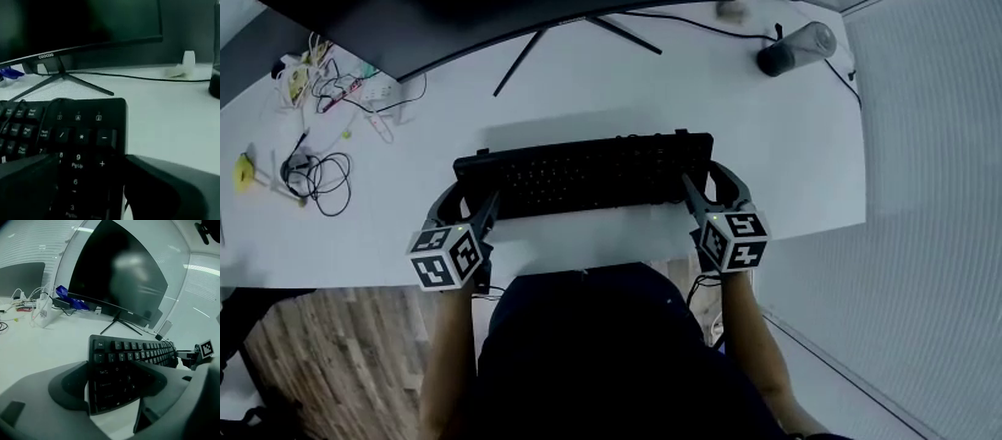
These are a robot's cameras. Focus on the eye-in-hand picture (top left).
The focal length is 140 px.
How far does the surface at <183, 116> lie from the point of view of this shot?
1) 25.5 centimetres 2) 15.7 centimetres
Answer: 1)
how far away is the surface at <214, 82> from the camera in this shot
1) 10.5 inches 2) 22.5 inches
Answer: 1)
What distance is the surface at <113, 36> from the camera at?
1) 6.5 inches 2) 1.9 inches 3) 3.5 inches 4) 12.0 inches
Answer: 4)
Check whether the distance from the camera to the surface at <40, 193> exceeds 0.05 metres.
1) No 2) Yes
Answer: 2)
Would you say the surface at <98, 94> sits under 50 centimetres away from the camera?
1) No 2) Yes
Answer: 2)
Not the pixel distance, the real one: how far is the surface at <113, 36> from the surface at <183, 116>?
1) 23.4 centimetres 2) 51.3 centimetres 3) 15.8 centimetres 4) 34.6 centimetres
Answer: 1)
